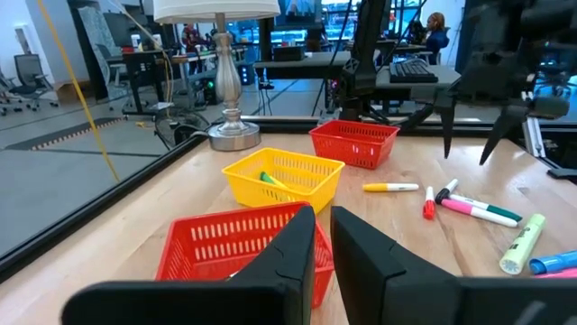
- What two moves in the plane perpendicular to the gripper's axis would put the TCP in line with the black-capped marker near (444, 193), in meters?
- 0.220 meters right and 0.134 meters down.
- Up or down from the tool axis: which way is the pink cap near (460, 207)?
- Down.
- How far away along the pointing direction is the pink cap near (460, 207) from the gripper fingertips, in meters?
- 0.268 meters.
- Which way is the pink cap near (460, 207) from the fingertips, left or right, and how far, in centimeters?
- 22.7 centimeters right.
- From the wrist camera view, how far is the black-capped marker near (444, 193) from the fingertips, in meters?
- 0.396 meters.
